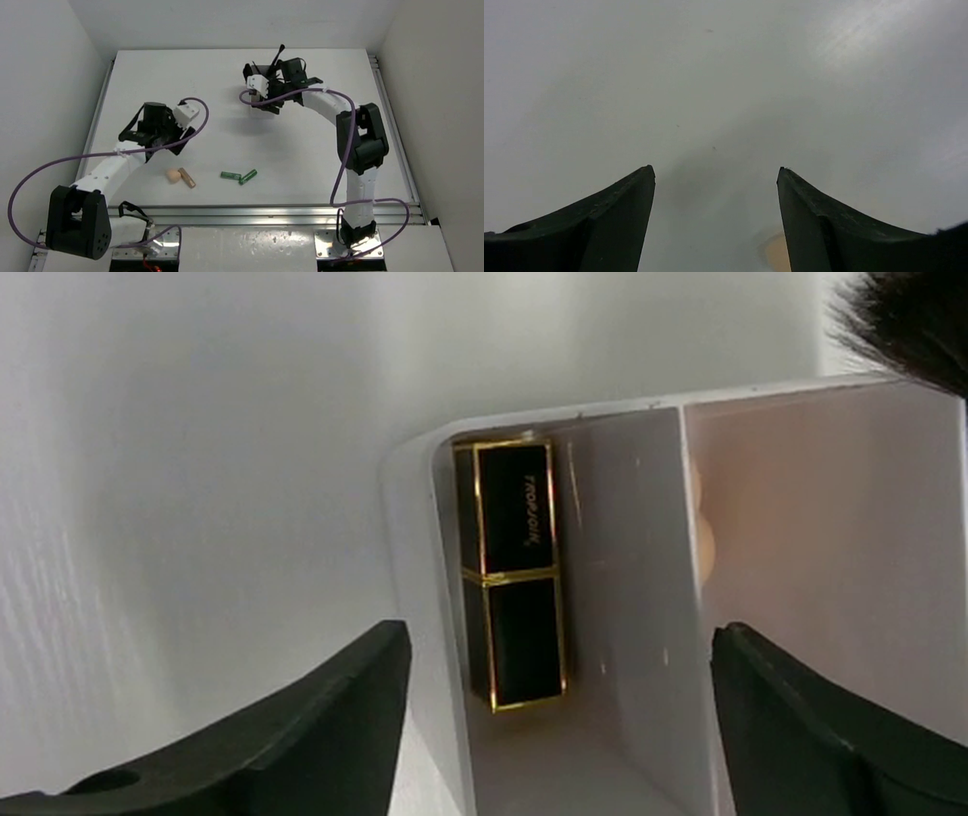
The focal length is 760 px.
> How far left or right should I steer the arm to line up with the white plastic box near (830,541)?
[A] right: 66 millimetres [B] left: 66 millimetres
A
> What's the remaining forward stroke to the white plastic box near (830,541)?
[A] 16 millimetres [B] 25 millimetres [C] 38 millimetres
C
